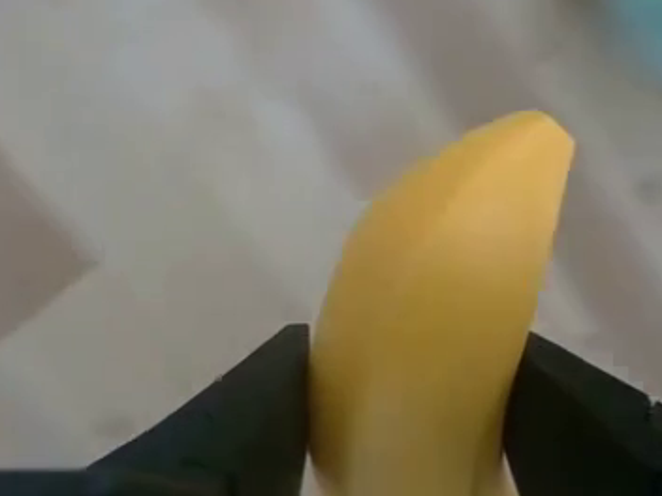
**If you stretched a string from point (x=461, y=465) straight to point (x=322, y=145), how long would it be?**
Around 153 mm, point to point.

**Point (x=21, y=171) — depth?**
Roughly 206 mm from the viewpoint.

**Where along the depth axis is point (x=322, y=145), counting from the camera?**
It's roughly 224 mm from the lens.

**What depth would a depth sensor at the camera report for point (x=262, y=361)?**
The depth is 88 mm.

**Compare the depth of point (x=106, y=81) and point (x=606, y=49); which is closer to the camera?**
Point (x=106, y=81), I think.

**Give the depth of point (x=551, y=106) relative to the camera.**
239 mm, roughly.

